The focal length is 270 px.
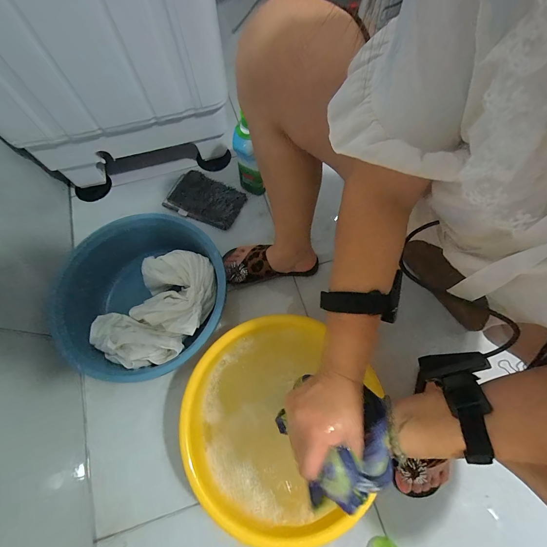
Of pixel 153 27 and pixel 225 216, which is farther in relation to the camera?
pixel 225 216

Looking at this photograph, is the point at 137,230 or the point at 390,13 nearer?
the point at 137,230

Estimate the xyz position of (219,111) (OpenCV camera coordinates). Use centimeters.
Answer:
(-13.3, -39.9, 67.1)

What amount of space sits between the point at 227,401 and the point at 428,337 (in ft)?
1.573

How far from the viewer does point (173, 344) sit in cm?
53.8

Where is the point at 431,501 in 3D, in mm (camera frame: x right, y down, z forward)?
(307, 445, 529)

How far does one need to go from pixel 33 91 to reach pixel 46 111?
4.0 centimetres

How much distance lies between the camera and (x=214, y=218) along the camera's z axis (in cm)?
74.4

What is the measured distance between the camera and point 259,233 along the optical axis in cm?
74.2

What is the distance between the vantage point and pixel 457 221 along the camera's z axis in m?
0.256

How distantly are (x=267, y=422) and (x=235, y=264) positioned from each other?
34.1 cm

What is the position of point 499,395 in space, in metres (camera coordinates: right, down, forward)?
(0.224, 0.121, 0.269)

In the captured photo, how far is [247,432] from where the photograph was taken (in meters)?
0.506

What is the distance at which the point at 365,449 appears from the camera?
283 millimetres

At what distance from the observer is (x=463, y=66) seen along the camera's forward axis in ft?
0.621

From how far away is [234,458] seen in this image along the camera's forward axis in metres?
0.485

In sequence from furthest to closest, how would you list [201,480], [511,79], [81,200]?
[81,200] > [201,480] > [511,79]

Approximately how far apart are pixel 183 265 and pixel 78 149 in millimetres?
385

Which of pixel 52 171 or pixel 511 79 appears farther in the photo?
pixel 52 171

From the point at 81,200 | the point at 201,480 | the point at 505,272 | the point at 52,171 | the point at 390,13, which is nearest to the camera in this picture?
the point at 505,272

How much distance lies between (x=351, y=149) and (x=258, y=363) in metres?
0.430

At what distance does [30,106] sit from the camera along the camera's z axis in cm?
54.2

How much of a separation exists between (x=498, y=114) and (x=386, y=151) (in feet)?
0.240
